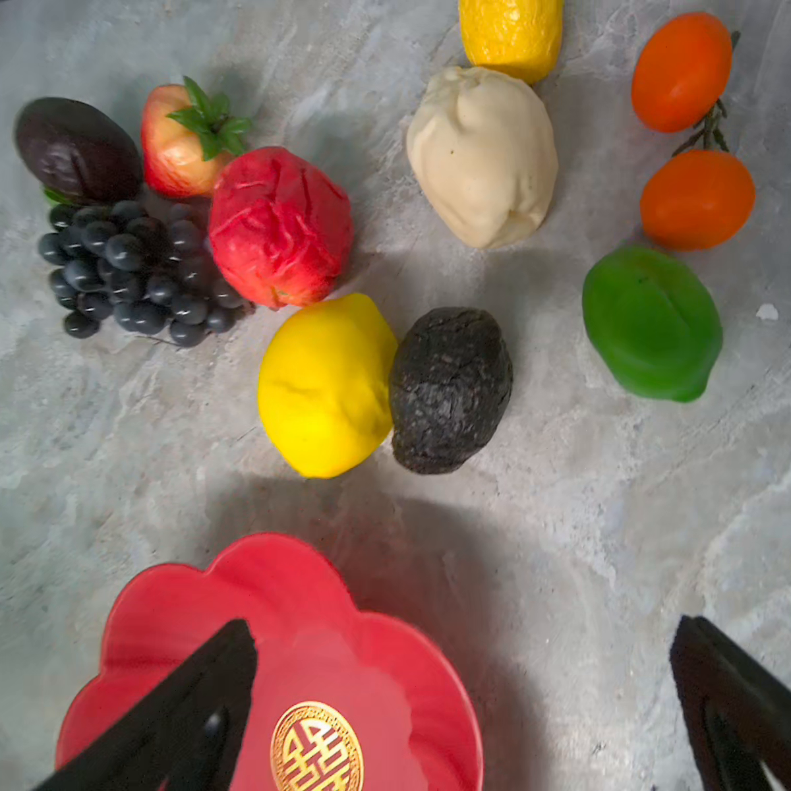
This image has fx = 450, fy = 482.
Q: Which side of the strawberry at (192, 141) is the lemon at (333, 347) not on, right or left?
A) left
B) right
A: A
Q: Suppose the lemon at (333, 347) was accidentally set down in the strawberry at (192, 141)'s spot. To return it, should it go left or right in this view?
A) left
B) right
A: B
